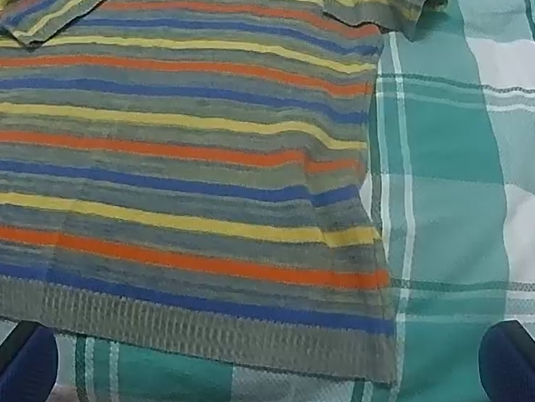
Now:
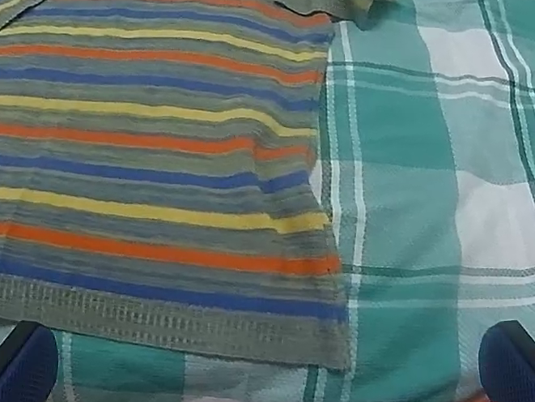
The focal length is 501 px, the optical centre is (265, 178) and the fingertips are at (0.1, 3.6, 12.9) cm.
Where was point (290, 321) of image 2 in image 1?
[339, 335]
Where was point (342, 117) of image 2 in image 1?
[392, 130]
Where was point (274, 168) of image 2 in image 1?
[325, 181]
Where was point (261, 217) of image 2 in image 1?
[312, 231]
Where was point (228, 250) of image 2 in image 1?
[278, 263]
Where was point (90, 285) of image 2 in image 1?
[139, 296]
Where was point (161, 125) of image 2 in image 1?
[211, 137]
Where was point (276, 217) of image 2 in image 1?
[326, 231]
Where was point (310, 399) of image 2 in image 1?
out of view
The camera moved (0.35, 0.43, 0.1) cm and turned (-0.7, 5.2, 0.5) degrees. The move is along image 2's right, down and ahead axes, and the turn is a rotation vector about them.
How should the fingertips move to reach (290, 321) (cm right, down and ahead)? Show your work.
Match in image 1: (339, 335)
Lens distortion: small
With the camera's turn undone = (339, 335) rotated by (0.7, -5.2, -0.5) degrees = (294, 326)
Parallax in y = 326 - 321 = 5 px, too small to triangulate
Estimated depth ≈ 27.8 cm
Right of the camera ≈ 1.4 cm
Down from the camera ≈ 8.2 cm
Offset = (right, down, depth) - fingertips = (1.4, 8.2, 27.8) - (0.1, 3.6, 12.9) = (1.3, 4.6, 14.9) cm
Between the fingers? no
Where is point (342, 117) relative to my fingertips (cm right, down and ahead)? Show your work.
Match in image 1: (392, 130)
Lens distortion: small
With the camera's turn undone = (392, 130) rotated by (0.7, -5.2, -0.5) degrees = (344, 124)
Parallax in y = 124 - 117 = 7 px, too small to triangulate
Estimated depth ≈ 35.4 cm
Right of the camera = (x - centre x) × depth / focal length = (342 - 265) × 35.4 / 501 = 5.4 cm
Down from the camera = (y - centre y) × depth / focal length = (117 - 178) × 35.4 / 501 = -4.3 cm
Offset = (right, down, depth) - fingertips = (5.4, -4.3, 35.4) - (0.1, 3.6, 12.9) = (5.3, -7.9, 22.5) cm
Between the fingers? no
